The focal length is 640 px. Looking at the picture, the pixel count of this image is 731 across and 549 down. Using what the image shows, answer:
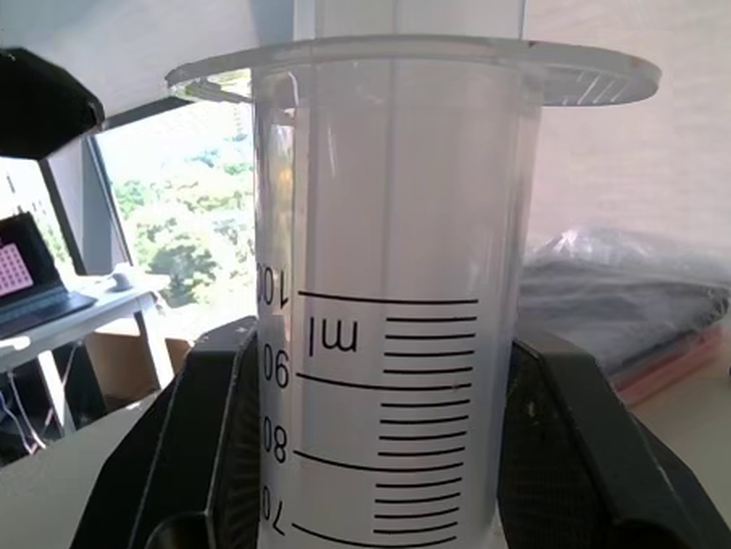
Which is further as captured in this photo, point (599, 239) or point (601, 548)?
point (599, 239)

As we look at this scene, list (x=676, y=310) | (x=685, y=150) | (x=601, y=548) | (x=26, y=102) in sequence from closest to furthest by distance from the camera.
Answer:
1. (x=601, y=548)
2. (x=26, y=102)
3. (x=676, y=310)
4. (x=685, y=150)

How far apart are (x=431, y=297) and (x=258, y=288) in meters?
0.023

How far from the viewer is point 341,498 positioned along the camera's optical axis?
78 millimetres

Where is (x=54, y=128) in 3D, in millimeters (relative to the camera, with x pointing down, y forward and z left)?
(-37, 156, 78)

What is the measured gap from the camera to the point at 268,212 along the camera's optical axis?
81mm

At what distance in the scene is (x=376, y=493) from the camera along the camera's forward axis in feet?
0.258

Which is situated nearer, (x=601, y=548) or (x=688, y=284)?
(x=601, y=548)

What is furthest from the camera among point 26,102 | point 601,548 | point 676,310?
point 676,310

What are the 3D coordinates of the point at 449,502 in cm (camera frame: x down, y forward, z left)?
(2.9, 8.1, -1.1)

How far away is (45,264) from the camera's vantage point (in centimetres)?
131.0

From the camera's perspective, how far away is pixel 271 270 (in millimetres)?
81

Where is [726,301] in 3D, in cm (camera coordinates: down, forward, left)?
(2.0, 48.7, -26.2)

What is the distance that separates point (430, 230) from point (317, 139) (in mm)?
17

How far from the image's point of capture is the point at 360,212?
0.074 metres

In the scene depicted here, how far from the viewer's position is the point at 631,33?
704 mm

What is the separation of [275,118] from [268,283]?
0.066 feet

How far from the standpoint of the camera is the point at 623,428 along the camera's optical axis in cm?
7.0

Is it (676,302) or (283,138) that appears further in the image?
(676,302)

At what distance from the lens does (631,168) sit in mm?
747

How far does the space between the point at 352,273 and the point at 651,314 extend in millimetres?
442

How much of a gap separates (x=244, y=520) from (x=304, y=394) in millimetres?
17

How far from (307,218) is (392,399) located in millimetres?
24
